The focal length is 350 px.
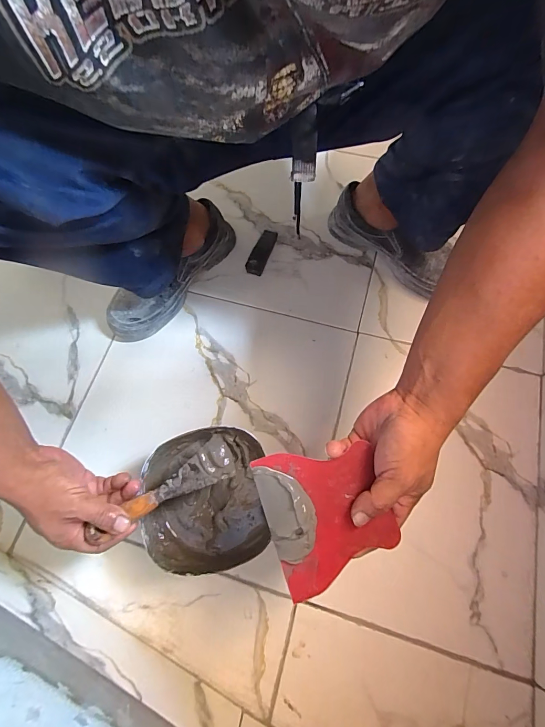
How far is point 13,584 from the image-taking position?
0.441m

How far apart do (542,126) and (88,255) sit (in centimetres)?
42.5

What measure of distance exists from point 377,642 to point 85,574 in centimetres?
39.1

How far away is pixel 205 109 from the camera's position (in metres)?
0.227

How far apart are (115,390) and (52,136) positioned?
1.311 feet

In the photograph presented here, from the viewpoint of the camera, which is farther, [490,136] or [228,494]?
[228,494]

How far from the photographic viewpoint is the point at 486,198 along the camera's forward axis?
0.292 m

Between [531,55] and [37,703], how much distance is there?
2.115 ft

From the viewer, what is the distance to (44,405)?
1.866 feet

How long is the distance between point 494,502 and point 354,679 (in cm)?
28.5

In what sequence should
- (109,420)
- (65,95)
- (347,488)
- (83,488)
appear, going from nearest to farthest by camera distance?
(65,95)
(347,488)
(83,488)
(109,420)

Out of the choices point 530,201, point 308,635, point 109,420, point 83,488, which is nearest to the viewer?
point 530,201

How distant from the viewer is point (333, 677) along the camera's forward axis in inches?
16.74

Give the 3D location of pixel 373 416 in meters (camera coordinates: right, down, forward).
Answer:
(0.096, 0.051, 0.334)

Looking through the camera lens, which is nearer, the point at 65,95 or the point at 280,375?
the point at 65,95

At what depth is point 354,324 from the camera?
60.4 centimetres

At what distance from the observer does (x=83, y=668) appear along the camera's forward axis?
0.359 m

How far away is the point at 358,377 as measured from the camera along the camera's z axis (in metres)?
0.565

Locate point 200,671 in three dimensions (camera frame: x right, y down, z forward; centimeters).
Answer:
(-8.9, 38.1, 43.6)

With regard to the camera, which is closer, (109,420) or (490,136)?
(490,136)

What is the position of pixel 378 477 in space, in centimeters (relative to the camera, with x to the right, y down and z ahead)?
(9.1, 9.9, 30.3)

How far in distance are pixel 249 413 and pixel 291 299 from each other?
0.702ft

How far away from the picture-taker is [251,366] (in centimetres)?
57.9
